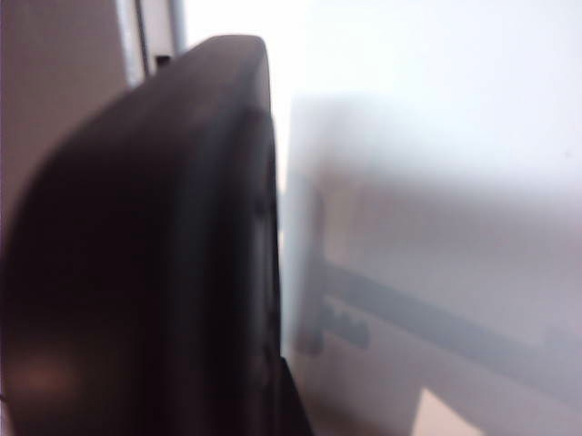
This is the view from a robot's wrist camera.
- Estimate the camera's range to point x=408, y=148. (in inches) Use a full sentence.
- Seen from the camera, point x=408, y=148 lies at a depth of 4.0 inches.
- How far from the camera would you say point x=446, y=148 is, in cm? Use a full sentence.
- The distance from the camera to point x=446, y=148 is 9.5 centimeters.
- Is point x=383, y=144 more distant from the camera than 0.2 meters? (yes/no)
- No
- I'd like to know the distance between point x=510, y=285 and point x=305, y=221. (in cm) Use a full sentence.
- The 3D distance between point x=510, y=285 and point x=305, y=221 comes to 5.8 centimeters.
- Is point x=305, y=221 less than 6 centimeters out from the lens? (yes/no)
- No
